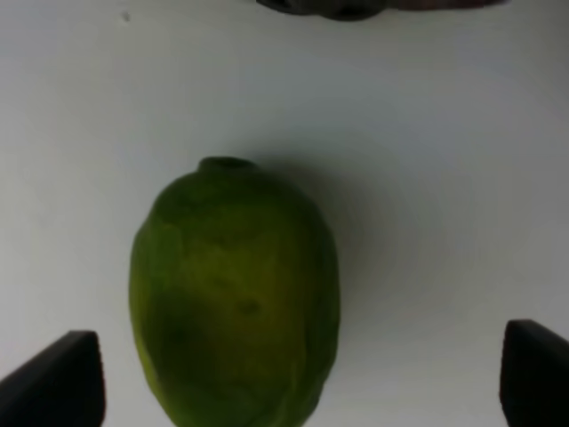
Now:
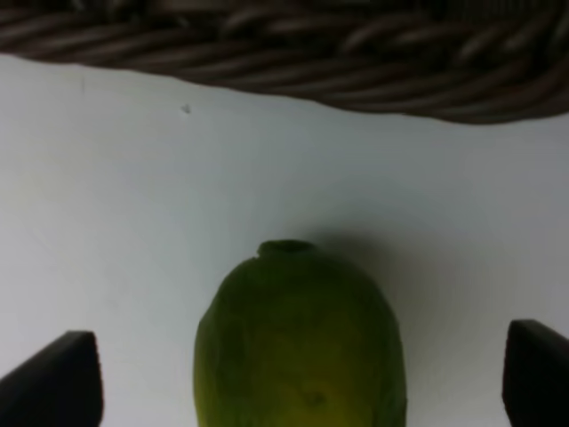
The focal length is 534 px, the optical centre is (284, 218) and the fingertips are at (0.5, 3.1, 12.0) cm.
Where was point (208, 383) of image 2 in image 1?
[142, 291]
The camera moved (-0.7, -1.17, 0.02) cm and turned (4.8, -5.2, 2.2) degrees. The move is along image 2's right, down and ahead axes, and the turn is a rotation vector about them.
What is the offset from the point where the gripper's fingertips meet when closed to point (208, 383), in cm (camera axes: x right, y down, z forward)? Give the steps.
Same point in image 1: (142, 291)
Lens distortion: small
Corrected for the turn = (142, 291) rotated by (-4.8, 5.2, -2.2) degrees = (195, 340)
Shift in y = 340 - 383 = -43 px
Pixels from centre = 340 - 218 = 122 px
Depth = (focal length * move down - pixels from centre * move ahead) / shift = (534 * (-1.17) - 122 * 0.02) / (-43) = (-624.78 - 2.44) / (-43) = -627.22 / (-43) = 14.6 cm
Right of the camera = (x - centre x) * depth / focal length = (208 - 284) * 14.6 / 534 = -2.1 cm
Down from the camera = (y - centre y) * depth / focal length = (383 - 218) * 14.6 / 534 = 4.5 cm
From the fingertips = (right, down, depth) - fingertips = (-2.1, 4.5, 14.6) - (0.5, 3.1, 12.0) = (-2.6, 1.4, 2.6) cm
Between the fingers? no
